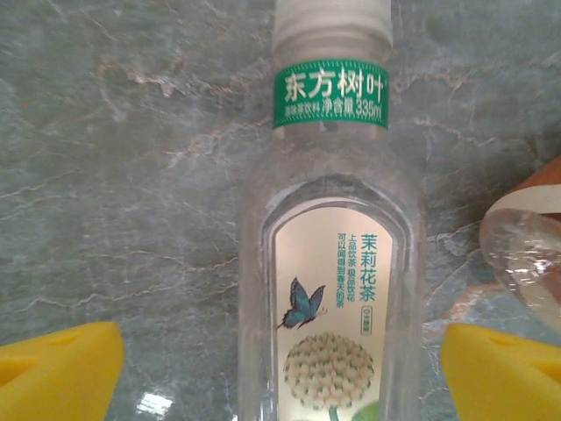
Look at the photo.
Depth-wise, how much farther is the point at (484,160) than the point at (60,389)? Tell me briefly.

Estimated 7.7 cm.

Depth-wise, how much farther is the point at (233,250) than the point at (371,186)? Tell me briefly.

Estimated 5.8 cm.

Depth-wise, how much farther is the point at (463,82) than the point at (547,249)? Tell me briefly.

Estimated 4.4 cm.

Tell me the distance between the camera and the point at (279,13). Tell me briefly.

It's 11.5 cm away.

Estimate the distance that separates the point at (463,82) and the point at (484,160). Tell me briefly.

Somewhere around 3.4 cm.

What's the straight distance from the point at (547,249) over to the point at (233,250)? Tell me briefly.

Roughly 11.3 cm.

